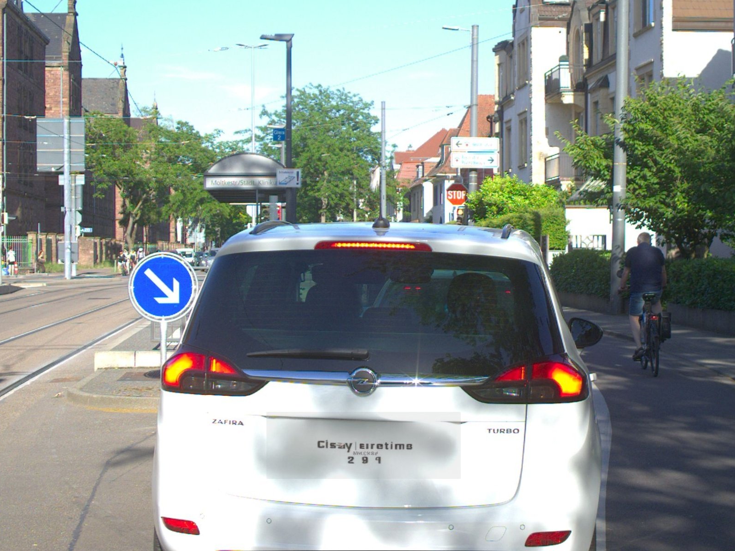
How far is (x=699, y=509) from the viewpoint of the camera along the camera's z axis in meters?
9.69

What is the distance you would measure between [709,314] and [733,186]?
255 centimetres

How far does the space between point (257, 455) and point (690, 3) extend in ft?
151

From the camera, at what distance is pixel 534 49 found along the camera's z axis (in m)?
70.3

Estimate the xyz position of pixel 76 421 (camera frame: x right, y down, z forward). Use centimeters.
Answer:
(-252, 126, 1362)

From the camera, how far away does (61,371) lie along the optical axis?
63.5ft

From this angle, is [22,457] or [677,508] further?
[22,457]

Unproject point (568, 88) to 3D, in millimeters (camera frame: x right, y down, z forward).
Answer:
(8284, -7654, 64753)

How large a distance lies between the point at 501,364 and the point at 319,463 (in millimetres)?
810

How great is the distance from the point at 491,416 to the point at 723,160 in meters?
25.3

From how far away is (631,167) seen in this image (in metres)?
34.7

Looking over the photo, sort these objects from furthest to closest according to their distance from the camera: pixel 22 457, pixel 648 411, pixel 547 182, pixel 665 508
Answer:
pixel 547 182, pixel 648 411, pixel 22 457, pixel 665 508

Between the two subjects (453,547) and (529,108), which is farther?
(529,108)

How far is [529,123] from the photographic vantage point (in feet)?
235

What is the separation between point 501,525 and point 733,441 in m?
7.78

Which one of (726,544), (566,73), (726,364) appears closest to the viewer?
(726,544)

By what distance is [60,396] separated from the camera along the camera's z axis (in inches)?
629

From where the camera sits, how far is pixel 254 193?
3545 cm

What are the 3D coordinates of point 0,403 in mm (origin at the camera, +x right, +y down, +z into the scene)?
(-3625, 1259, 15526)

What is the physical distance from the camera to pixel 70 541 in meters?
8.12

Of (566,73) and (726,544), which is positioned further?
(566,73)

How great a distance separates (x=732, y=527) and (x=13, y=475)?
471 cm

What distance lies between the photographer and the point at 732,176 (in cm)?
3008
